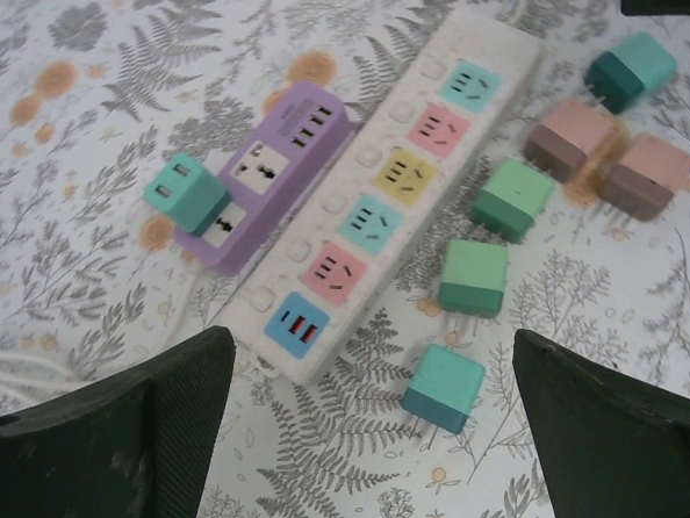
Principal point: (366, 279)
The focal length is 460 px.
Give the 3D coordinates of the plug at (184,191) relative to the camera origin, in centimetres, with the axis convention x forward, y left, z up.
(28.7, 11.6, 5.6)

What are the components, in centimetres, of the vector that starts at the fingertips and ends at the purple power strip? Use camera axes x forward, y left, z up.
(18.7, 5.8, 11.6)

